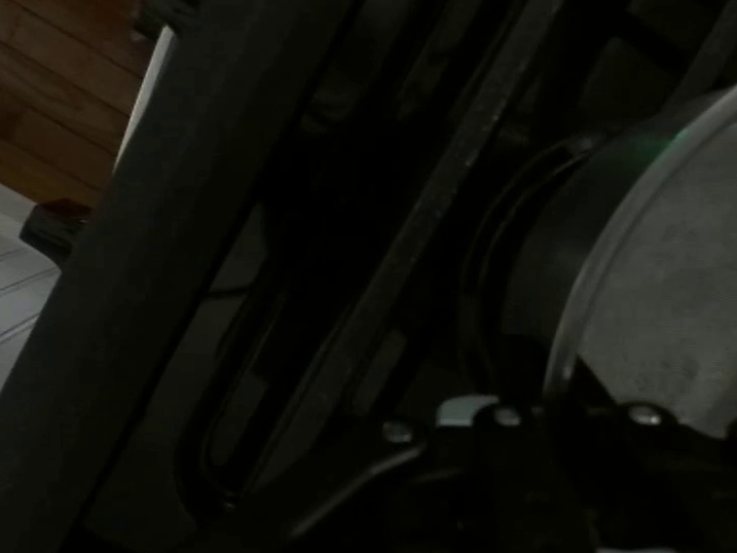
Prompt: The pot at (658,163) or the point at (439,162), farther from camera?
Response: The point at (439,162).

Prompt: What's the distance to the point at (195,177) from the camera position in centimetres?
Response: Roughly 20.3 centimeters.

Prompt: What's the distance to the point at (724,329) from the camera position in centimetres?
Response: Roughly 21.4 centimeters.

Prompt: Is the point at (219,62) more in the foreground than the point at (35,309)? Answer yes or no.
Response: Yes.

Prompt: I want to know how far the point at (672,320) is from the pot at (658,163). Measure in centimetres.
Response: Roughly 8.7 centimeters.

